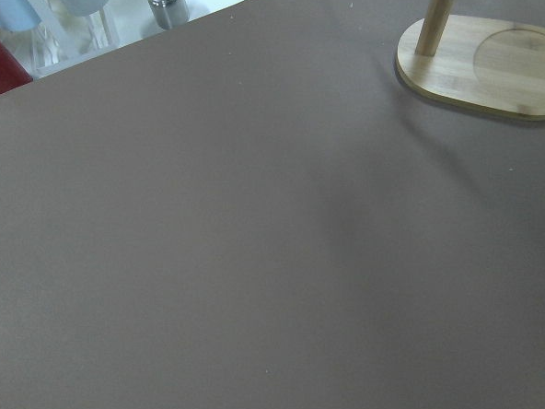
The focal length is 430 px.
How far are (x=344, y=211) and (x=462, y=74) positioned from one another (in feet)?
0.73

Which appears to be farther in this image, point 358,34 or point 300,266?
point 358,34

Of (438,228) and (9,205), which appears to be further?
(9,205)

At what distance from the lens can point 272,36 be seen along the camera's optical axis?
560 mm

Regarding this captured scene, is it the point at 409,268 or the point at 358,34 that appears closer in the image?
the point at 409,268

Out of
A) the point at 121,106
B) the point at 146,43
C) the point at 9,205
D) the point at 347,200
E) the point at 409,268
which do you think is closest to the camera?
the point at 409,268

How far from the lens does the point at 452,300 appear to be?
405mm

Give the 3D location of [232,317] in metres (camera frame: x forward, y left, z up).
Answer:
(0.417, 0.039, -0.110)

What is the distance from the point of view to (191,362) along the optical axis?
0.40 meters

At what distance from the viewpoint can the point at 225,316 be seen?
0.42 m

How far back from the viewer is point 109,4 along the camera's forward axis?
74.2 cm

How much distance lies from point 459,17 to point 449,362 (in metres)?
0.42

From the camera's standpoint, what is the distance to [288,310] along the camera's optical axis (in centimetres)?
41.5

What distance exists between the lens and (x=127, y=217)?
1.545 ft

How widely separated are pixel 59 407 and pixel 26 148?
0.30m

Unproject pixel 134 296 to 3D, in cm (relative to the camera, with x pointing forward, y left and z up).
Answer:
(43.4, 13.9, -9.3)

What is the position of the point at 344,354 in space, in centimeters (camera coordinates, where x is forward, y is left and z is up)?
(39.4, -6.7, -13.9)

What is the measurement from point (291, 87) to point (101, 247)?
286 mm

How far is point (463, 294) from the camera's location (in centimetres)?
40.7

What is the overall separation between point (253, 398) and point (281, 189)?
0.694ft

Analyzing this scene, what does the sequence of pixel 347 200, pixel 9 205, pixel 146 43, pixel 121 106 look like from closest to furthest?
pixel 347 200
pixel 9 205
pixel 121 106
pixel 146 43

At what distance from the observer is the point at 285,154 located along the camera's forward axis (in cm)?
48.7

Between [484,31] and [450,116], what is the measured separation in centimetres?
13.1
